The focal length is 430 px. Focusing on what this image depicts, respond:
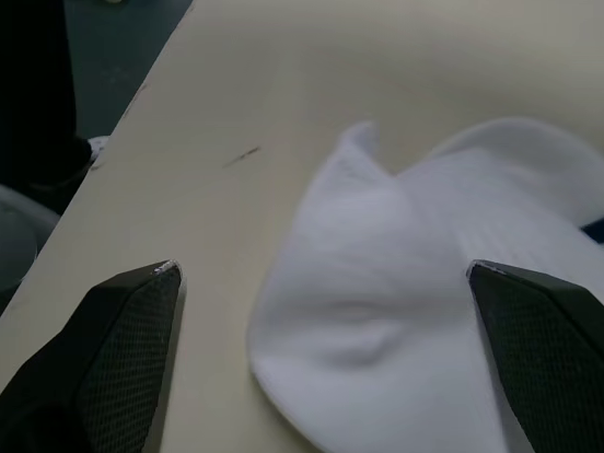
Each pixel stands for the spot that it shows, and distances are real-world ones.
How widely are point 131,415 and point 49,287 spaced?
4.9 cm

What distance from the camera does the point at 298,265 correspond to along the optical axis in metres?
0.10

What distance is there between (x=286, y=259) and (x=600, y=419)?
0.217 feet

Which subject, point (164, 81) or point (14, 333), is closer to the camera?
point (14, 333)

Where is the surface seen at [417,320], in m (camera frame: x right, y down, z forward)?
(0.026, 0.021, 0.098)

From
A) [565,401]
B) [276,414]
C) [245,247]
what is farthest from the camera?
[245,247]

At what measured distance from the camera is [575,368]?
68mm

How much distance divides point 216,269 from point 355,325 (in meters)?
0.04

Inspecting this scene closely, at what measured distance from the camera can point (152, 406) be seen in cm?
8.5

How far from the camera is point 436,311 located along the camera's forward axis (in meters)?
0.10

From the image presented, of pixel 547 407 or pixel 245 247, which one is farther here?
pixel 245 247

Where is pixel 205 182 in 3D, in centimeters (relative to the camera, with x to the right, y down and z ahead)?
(-2.9, -1.3, 12.9)

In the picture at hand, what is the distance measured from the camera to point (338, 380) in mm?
91

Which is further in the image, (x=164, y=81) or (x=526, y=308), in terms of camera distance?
(x=164, y=81)

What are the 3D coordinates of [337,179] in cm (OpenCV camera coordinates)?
(1.0, -1.3, 12.4)

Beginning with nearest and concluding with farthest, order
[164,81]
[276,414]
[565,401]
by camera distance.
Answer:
[565,401]
[276,414]
[164,81]

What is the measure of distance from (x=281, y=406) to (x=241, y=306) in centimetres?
2.5

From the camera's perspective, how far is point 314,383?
3.60 inches

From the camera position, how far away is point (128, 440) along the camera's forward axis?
0.228 feet

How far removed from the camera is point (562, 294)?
0.244ft

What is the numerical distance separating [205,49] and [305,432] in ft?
0.49

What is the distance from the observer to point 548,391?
7.4cm

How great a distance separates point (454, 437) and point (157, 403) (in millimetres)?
62
